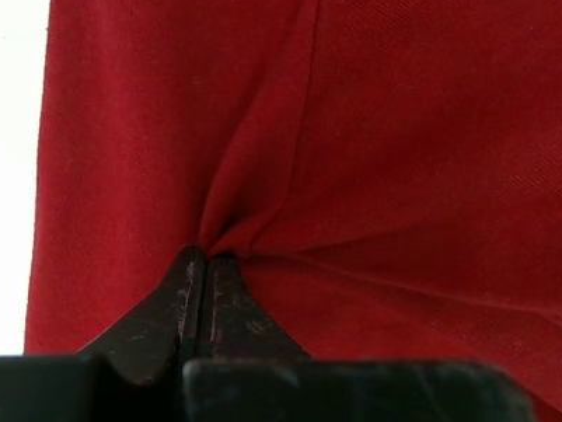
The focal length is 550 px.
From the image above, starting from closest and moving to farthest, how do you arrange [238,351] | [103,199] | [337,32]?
[238,351]
[337,32]
[103,199]

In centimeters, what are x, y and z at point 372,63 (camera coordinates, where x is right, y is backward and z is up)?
(1.9, -11.4, 3.0)

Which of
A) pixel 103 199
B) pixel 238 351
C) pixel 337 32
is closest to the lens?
pixel 238 351

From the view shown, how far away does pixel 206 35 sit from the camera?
11.6cm

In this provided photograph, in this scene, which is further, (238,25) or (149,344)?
(238,25)

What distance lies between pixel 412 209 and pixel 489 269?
23 millimetres

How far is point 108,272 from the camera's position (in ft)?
0.46

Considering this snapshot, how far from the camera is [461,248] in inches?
5.02

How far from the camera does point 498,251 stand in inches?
4.97

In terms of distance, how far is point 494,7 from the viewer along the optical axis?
10.8cm

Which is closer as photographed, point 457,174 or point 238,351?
point 238,351

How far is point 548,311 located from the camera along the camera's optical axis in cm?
12.9

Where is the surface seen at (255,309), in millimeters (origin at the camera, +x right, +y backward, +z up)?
(-5, -97, -17)

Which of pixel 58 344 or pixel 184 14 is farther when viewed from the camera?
pixel 58 344

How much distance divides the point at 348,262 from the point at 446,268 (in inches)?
0.87

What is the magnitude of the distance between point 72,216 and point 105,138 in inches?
0.94

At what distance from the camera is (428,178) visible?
0.12 m

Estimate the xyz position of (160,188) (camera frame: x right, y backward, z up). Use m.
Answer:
(-0.029, -0.128, 0.005)

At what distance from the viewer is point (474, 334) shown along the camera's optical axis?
0.14 meters

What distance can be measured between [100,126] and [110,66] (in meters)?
0.02

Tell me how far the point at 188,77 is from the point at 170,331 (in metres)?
0.06

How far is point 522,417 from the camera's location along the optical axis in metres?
0.03

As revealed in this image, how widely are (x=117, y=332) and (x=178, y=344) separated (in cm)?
1.2
